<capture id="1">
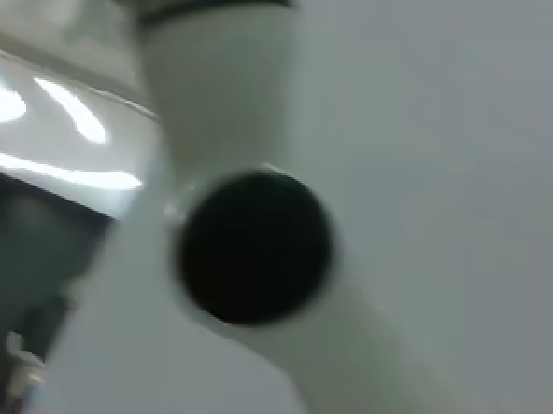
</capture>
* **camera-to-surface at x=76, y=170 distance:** 4.695 meters
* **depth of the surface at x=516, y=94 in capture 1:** 0.763 meters
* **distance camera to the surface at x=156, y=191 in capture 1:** 0.774 meters
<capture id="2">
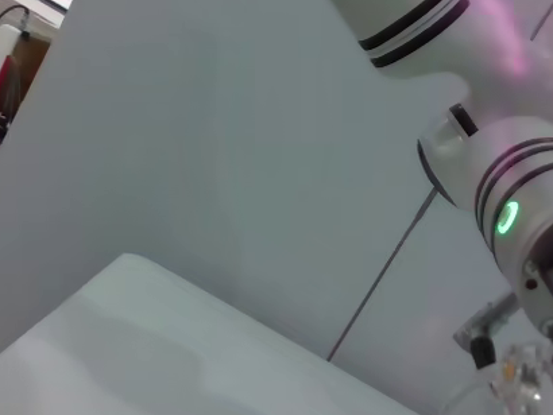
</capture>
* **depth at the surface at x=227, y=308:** 0.710 meters
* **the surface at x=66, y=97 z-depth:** 0.742 meters
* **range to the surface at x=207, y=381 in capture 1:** 0.741 meters
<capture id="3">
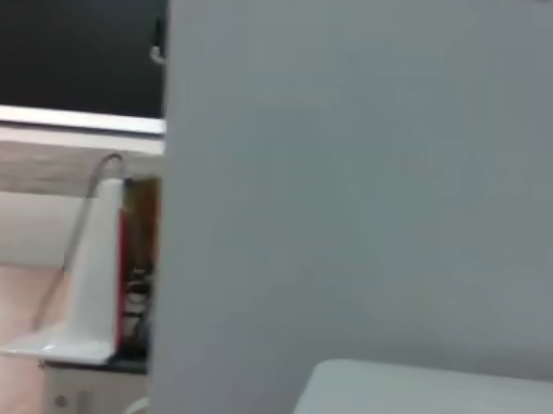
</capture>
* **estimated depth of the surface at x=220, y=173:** 0.771 meters
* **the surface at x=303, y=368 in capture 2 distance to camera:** 0.677 meters
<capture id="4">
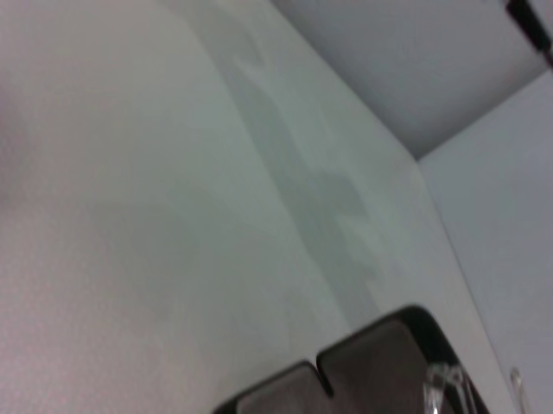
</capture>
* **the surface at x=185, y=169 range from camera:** 0.257 meters
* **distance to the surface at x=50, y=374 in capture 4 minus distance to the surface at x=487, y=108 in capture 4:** -0.508 meters
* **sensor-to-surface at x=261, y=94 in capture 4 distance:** 0.392 meters
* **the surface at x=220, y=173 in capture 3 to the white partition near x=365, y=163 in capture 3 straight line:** 0.124 meters
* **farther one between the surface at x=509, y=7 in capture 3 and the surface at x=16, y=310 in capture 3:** the surface at x=16, y=310 in capture 3
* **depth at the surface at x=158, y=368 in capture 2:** 0.528 meters
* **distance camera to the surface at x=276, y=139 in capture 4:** 0.370 meters
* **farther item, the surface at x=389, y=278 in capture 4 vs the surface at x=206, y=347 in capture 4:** the surface at x=389, y=278 in capture 4
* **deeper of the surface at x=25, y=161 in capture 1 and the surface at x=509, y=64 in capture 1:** the surface at x=25, y=161 in capture 1
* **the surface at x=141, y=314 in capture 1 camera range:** 0.756 meters
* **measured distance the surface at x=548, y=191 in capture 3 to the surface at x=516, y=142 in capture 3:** 0.048 meters
